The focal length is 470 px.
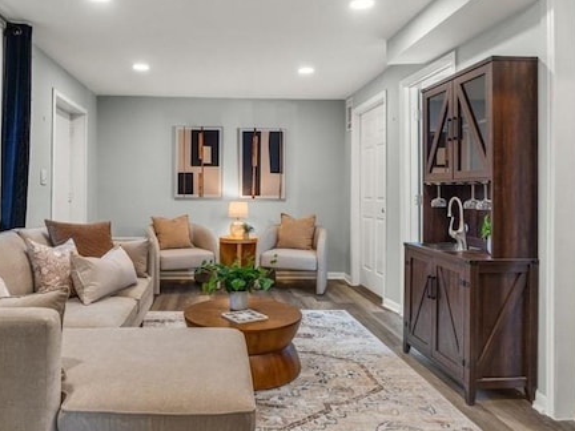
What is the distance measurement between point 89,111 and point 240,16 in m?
3.04

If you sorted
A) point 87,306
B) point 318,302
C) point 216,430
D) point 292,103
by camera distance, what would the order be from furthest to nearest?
point 292,103, point 318,302, point 87,306, point 216,430

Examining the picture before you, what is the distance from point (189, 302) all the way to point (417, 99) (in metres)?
3.06

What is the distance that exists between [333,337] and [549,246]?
1.71 meters

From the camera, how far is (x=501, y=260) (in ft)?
8.93

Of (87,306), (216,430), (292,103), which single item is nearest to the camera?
(216,430)

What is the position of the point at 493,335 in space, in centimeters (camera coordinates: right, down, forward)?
(113, 67, 273)

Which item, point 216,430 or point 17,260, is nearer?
point 216,430

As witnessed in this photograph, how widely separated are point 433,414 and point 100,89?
16.5 ft

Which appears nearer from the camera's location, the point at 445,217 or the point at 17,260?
the point at 17,260

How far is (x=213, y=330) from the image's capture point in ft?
7.16

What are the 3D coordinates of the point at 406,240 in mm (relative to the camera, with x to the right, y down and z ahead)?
(1106, 231, 4546)

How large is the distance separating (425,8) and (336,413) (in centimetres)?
266

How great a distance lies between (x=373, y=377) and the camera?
2.98 m

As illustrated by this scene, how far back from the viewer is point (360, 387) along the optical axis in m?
2.81

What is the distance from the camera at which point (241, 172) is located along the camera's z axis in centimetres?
622

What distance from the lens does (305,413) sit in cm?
244

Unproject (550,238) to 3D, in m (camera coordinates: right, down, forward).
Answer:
(1.39, 0.12, 2.65)

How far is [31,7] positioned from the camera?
300cm

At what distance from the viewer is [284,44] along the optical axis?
399 cm

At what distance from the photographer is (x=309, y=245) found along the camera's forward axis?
5.83m

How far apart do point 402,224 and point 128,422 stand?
3.60 m

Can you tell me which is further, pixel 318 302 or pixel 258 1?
pixel 318 302
